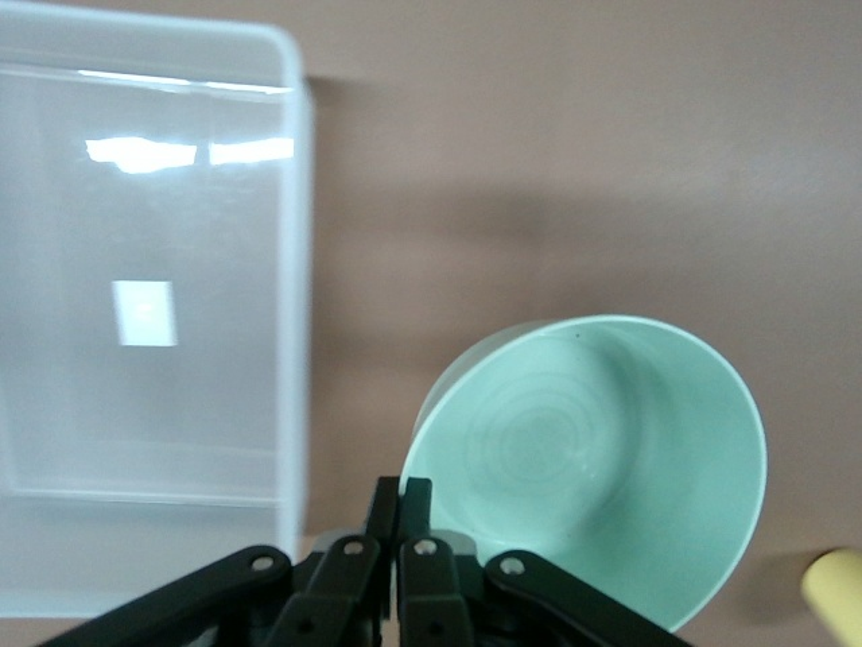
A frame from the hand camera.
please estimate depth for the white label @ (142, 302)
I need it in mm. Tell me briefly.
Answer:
It's roughly 353 millimeters from the lens.
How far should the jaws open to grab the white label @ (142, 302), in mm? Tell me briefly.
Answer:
39 millimeters or so.
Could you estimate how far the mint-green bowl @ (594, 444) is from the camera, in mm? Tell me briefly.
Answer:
Maybe 219 millimeters.
